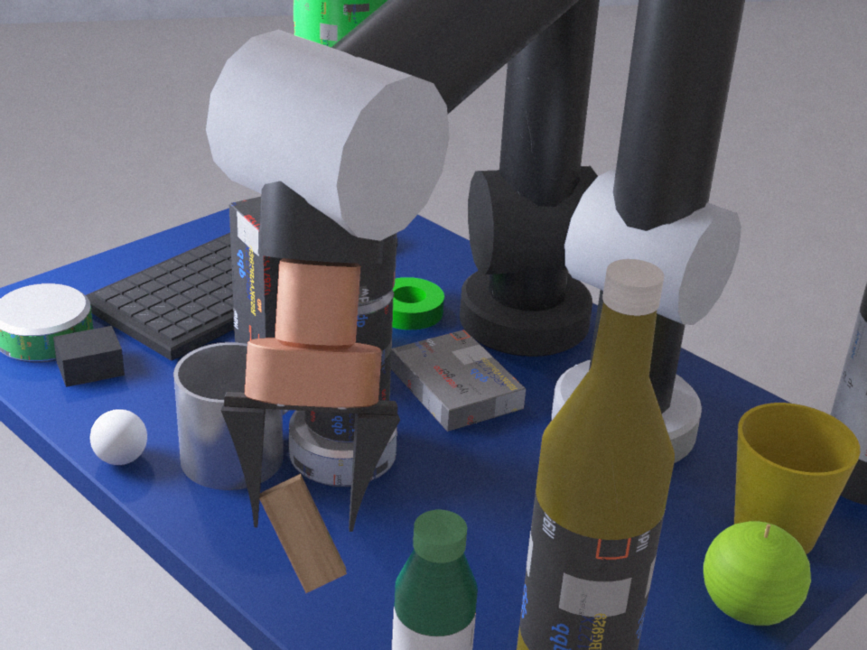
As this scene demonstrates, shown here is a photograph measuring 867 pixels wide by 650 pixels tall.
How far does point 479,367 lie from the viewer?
1.059m

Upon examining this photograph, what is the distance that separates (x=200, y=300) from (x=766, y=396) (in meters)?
0.522

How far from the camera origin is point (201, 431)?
2.993ft

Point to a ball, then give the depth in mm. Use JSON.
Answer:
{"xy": [118, 437], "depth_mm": 932}

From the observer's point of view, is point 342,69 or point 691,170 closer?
point 342,69

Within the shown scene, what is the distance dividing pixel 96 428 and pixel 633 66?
0.483m

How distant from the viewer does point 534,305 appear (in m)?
1.116

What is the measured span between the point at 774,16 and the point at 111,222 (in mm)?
2455

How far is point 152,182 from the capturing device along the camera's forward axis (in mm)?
2760

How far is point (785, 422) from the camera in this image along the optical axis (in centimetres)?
92.1

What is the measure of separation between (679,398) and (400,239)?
40.3cm

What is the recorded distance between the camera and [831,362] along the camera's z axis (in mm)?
2261

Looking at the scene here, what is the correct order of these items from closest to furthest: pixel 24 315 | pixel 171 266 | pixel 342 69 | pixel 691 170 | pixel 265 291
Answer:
pixel 342 69
pixel 691 170
pixel 265 291
pixel 24 315
pixel 171 266

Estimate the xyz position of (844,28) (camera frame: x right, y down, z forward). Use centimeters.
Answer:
(133.6, -96.3, 397.4)

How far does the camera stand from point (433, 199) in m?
2.760

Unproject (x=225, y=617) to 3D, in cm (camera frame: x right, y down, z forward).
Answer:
(-14.5, 20.4, 85.3)

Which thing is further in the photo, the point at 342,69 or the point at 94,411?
the point at 94,411

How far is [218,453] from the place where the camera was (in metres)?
0.920
